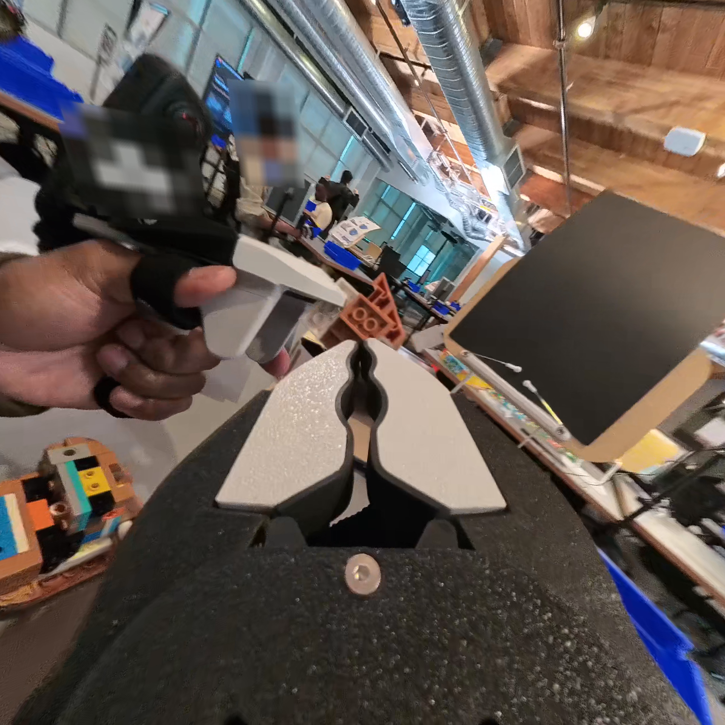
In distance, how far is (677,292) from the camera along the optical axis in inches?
18.93

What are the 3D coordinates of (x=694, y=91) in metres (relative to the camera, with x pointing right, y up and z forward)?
(2.629, 2.139, 2.405)

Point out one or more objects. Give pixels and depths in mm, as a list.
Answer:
- black panel (588, 313): 511 mm
- multicoloured brick model (59, 506): 156 mm

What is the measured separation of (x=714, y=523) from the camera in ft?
9.25

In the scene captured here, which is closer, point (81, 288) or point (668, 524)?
point (81, 288)

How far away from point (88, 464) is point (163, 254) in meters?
0.12

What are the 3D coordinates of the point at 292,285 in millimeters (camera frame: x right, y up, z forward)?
(-33, 36, 144)

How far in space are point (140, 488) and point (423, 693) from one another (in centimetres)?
25.5

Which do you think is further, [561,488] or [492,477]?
[561,488]

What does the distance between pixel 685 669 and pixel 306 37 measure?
6.35 metres

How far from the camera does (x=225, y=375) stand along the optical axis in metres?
0.38

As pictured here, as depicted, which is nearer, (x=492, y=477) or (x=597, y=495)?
(x=492, y=477)

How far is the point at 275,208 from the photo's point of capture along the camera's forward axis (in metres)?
1.94

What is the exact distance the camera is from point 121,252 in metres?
0.14

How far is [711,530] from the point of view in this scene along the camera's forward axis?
261.8 cm

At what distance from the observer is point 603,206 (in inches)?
22.89

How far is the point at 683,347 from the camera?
447mm

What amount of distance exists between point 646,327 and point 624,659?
1.963ft
